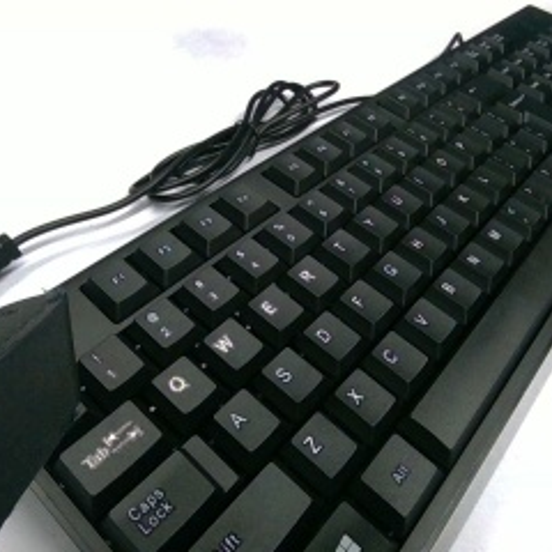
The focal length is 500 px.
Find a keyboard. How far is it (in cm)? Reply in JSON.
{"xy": [316, 327], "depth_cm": 15.5}
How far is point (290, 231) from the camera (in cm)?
18.0
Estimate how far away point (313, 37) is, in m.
0.336
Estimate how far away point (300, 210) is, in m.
0.189
